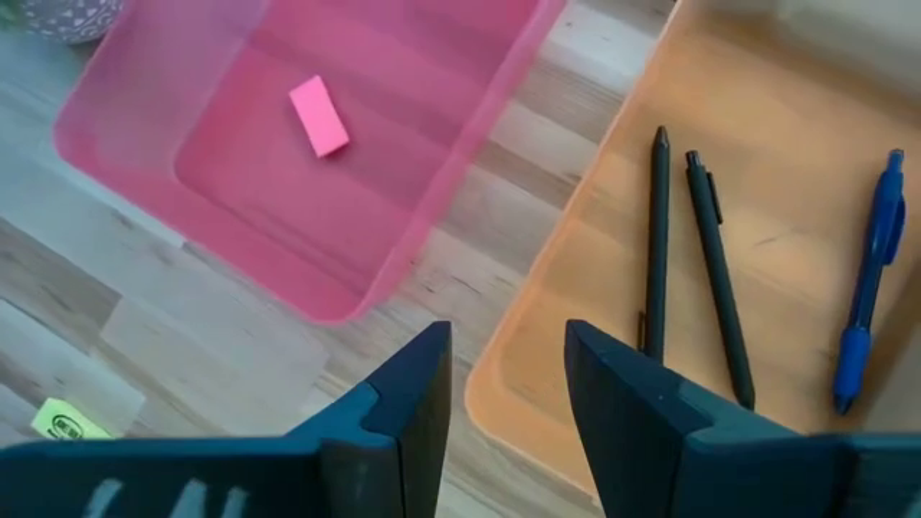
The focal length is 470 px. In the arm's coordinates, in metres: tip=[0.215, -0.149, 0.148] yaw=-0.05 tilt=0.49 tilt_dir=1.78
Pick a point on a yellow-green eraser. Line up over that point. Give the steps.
Yellow-green eraser: at (59, 422)
Going straight down, the gripper lands at: (525, 324)
Error right in the image ≈ -0.290 m
Error up in the image ≈ -0.062 m
Image right, in the arm's axes = (cos(yaw), sin(yaw)) = (cos(-0.05), sin(-0.05)) = (0.999, -0.050)
Image up, in the arm's axes = (-sin(yaw), cos(yaw)) = (0.050, 0.999)
Move = error right · image right + error up · image up = -0.290 · (0.999, -0.050) + (-0.062) · (0.050, 0.999) = (-0.293, -0.047) m
Goal = tip + move = (0.215, -0.149) + (-0.293, -0.047) = (-0.078, -0.196) m
Length of the move = √((-0.293)² + (-0.047)²) = 0.297 m
Lined up already (within 0.02 m)? 0.297 ≥ 0.02, so no
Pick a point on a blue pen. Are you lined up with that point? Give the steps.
Blue pen: at (887, 215)
Going straight down, the gripper lands at: (525, 324)
Error right in the image ≈ 0.190 m
Error up in the image ≈ 0.058 m
Image right, in the arm's axes = (cos(yaw), sin(yaw)) = (cos(-0.05), sin(-0.05)) = (0.999, -0.050)
Image up, in the arm's axes = (-sin(yaw), cos(yaw)) = (0.050, 0.999)
Move = error right · image right + error up · image up = 0.190 · (0.999, -0.050) + 0.058 · (0.050, 0.999) = (0.193, 0.048) m
Goal = tip + move = (0.215, -0.149) + (0.193, 0.048) = (0.408, -0.101) m
Length of the move = √(0.193² + 0.048²) = 0.199 m
Lined up (within 0.02 m)? 0.199 ≥ 0.02, so no
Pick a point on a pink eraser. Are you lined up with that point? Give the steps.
Pink eraser: at (321, 121)
Going straight down, the gripper lands at: (525, 324)
Error right in the image ≈ -0.120 m
Error up in the image ≈ 0.122 m
Image right, in the arm's axes = (cos(yaw), sin(yaw)) = (cos(-0.05), sin(-0.05)) = (0.999, -0.050)
Image up, in the arm's axes = (-sin(yaw), cos(yaw)) = (0.050, 0.999)
Move = error right · image right + error up · image up = -0.120 · (0.999, -0.050) + 0.122 · (0.050, 0.999) = (-0.114, 0.128) m
Goal = tip + move = (0.215, -0.149) + (-0.114, 0.128) = (0.101, -0.021) m
Length of the move = √((-0.114)² + 0.128²) = 0.171 m
Lined up (within 0.02 m)? 0.171 ≥ 0.02, so no
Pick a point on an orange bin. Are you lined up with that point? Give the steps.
Orange bin: at (795, 124)
Going straight down, the gripper lands at: (525, 324)
Error right in the image ≈ 0.154 m
Error up in the image ≈ 0.112 m
Image right, in the arm's axes = (cos(yaw), sin(yaw)) = (cos(-0.05), sin(-0.05)) = (0.999, -0.050)
Image up, in the arm's axes = (-sin(yaw), cos(yaw)) = (0.050, 0.999)
Move = error right · image right + error up · image up = 0.154 · (0.999, -0.050) + 0.112 · (0.050, 0.999) = (0.159, 0.104) m
Goal = tip + move = (0.215, -0.149) + (0.159, 0.104) = (0.374, -0.045) m
Length of the move = √(0.159² + 0.104²) = 0.190 m
Lined up (within 0.02 m)? 0.190 ≥ 0.02, so no
